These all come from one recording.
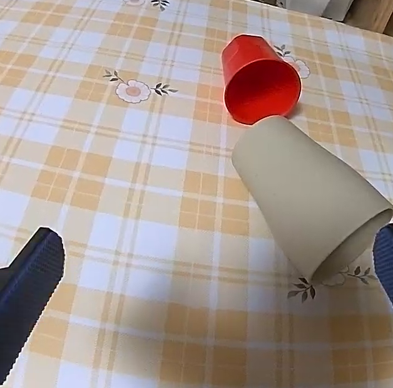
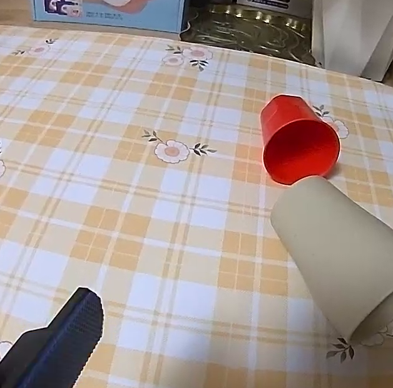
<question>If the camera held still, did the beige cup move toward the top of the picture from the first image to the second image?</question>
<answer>No.</answer>
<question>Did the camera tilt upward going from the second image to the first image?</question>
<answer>No.</answer>
